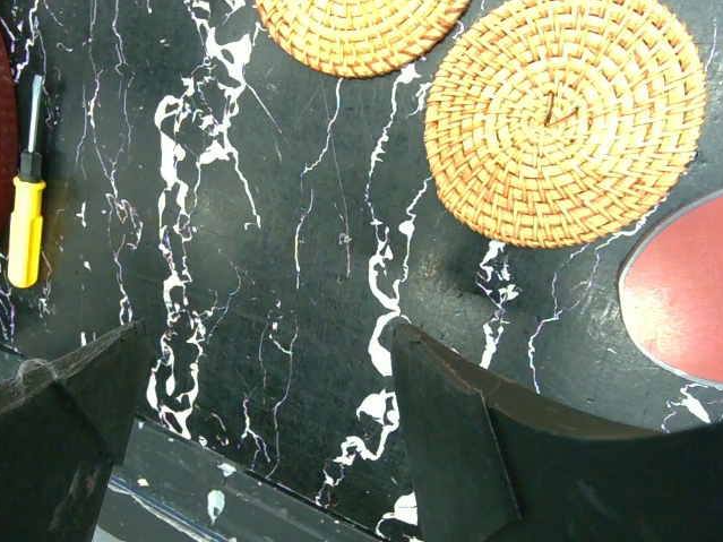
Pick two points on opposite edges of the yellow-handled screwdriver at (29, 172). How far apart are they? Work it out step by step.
Actual span ≈ 14.7 cm
Endpoints: (22, 288), (36, 74)
Span in the image = √((36 − 22)² + (288 − 74)²) = 214 px
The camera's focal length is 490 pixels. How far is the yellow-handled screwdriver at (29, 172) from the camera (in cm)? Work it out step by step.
Depth = focal length × actual span / span in the image = 490 × 14.7 / 214 = 33.7 cm
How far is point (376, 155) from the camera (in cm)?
22.9
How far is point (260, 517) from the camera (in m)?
0.320
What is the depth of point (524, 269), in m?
0.212
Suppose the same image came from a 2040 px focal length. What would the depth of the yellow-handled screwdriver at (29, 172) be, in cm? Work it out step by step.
Depth = focal length × actual span / span in the image = 2040 × 14.7 / 214 = 140.1 cm
